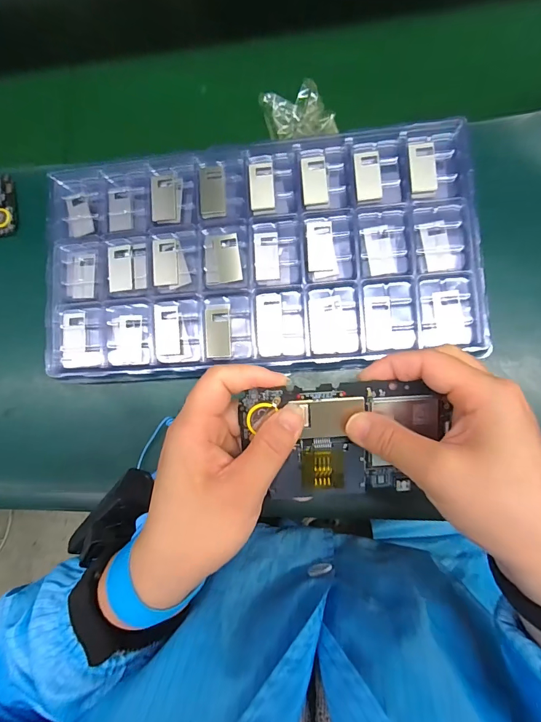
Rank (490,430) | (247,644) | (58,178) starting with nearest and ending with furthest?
(490,430) → (247,644) → (58,178)

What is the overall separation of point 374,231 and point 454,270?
0.075 meters

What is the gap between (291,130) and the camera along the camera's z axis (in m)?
0.367

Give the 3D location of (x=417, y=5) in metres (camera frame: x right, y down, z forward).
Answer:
(0.215, -0.519, 0.543)

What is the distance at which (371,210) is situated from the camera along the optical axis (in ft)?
1.087

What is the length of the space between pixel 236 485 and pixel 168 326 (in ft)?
0.647

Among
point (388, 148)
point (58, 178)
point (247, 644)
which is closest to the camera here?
point (247, 644)

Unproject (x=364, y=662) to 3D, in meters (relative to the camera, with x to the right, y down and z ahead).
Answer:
(0.049, 0.157, 0.195)

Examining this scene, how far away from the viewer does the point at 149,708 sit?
0.181 m

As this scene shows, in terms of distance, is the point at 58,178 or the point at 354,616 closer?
the point at 354,616

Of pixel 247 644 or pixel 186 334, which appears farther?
pixel 186 334

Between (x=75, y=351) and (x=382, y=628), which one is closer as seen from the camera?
(x=382, y=628)

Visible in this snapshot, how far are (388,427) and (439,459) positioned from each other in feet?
0.104

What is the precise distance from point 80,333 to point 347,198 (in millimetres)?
279

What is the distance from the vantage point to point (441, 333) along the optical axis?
0.316 metres

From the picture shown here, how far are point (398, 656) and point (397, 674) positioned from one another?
10 millimetres

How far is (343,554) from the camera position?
320mm

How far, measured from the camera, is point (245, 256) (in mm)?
332

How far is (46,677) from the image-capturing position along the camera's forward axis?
0.203 m

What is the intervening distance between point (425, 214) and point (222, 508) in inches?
11.52

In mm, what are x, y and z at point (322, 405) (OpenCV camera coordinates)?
(30, 26, 217)

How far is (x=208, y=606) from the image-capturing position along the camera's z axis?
0.772 feet

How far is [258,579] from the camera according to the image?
276mm
